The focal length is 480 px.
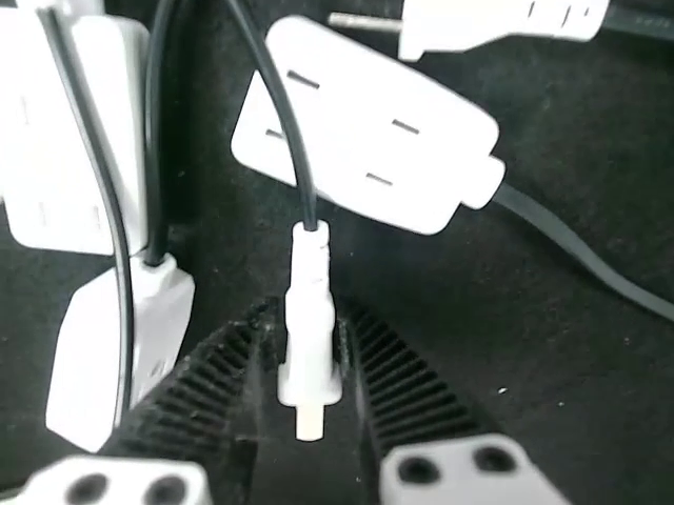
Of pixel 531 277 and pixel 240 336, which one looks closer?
pixel 240 336

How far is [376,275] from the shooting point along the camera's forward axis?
0.134m

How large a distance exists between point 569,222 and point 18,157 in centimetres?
13.1

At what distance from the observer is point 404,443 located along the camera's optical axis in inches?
3.26

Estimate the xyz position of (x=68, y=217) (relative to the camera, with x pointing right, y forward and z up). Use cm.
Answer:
(-5.9, 10.8, 0.6)

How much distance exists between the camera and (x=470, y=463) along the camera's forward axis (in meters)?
0.076

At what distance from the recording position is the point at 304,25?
95 millimetres

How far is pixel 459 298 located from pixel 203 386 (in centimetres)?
7.6

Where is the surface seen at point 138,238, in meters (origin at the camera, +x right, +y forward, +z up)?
(-0.045, 0.112, 0.002)

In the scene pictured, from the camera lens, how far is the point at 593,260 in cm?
12.9

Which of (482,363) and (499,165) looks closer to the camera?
(499,165)

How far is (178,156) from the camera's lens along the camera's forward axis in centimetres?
12.0

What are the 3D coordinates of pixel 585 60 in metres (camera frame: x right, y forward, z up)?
(0.057, 0.107, 0.041)

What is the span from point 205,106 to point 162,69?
0.039 ft

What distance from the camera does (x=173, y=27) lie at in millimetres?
106

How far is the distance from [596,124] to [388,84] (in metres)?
0.053

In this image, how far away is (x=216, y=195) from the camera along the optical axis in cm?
12.4

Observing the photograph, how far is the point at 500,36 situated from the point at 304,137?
1.85 inches

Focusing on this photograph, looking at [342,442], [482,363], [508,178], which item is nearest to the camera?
[508,178]

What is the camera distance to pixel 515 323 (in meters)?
0.139

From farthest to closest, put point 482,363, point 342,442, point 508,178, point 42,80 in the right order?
point 342,442
point 482,363
point 508,178
point 42,80

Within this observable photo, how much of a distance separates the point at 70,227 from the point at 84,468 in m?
0.056
